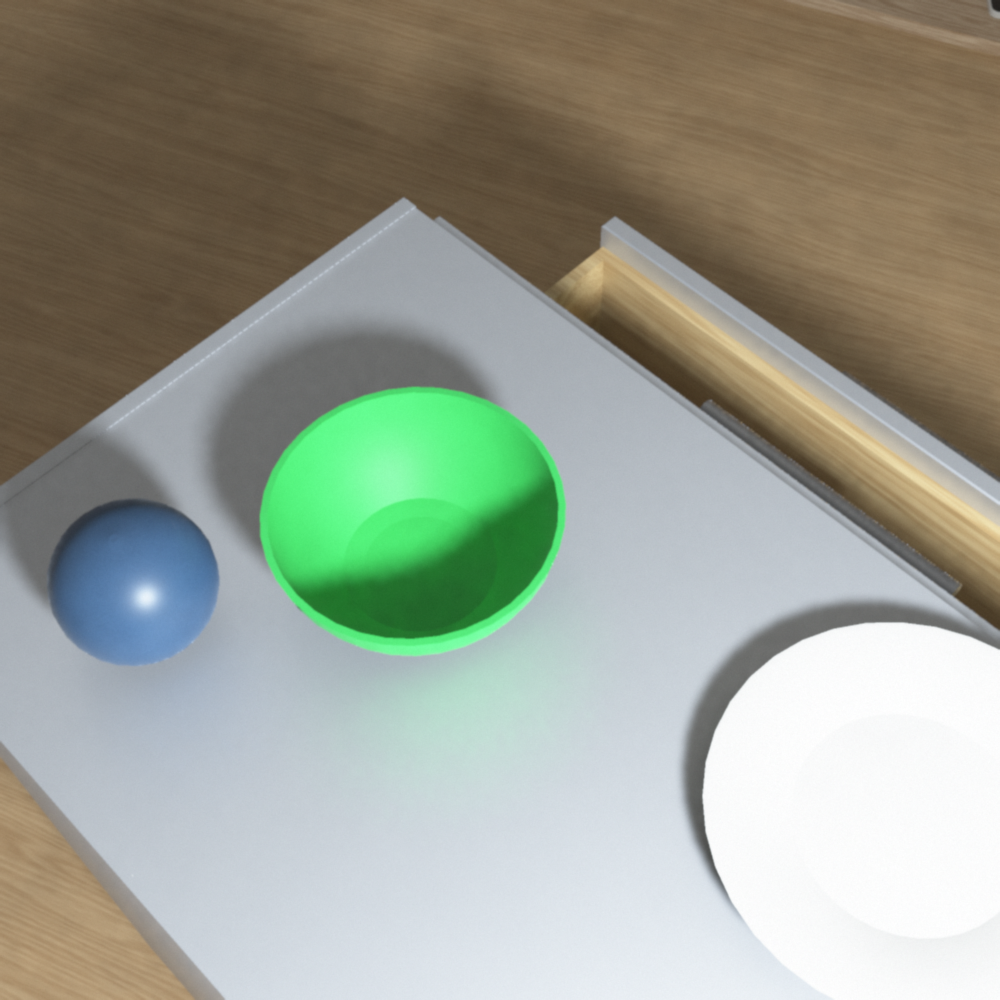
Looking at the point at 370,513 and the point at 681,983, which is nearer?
the point at 681,983

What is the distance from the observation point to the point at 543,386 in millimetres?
682

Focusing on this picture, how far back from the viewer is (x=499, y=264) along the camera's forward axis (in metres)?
0.738

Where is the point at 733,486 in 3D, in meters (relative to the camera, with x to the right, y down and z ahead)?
(0.104, -0.006, 0.649)

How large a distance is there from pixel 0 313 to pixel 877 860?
111.7cm

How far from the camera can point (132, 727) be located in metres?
0.593

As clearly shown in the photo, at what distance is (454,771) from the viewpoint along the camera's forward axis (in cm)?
57.9

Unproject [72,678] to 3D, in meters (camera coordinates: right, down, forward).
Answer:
(-0.177, 0.074, 0.605)

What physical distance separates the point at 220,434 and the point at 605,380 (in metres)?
0.180

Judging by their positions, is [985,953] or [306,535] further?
[306,535]

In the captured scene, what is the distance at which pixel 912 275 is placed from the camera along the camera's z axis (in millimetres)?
1420

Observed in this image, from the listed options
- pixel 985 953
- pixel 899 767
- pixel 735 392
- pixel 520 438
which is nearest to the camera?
pixel 985 953

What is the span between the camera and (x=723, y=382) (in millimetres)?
889

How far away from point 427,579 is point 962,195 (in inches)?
41.17

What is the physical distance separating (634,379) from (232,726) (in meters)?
0.244

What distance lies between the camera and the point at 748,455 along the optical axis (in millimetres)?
671

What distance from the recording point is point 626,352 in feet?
3.121
